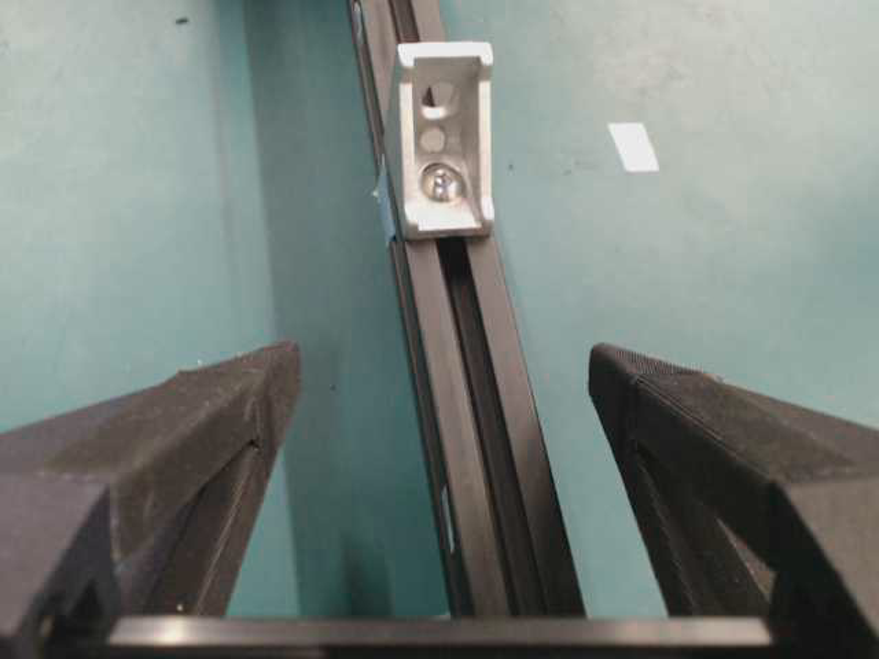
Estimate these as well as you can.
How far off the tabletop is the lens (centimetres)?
Approximately 17.9 centimeters
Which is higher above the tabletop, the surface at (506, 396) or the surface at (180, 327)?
The surface at (506, 396)
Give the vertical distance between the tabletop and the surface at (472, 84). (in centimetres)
Approximately 5.6 centimeters
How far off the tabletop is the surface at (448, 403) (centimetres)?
Approximately 3.5 centimeters
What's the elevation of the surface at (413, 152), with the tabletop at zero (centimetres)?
Approximately 4.7 centimeters
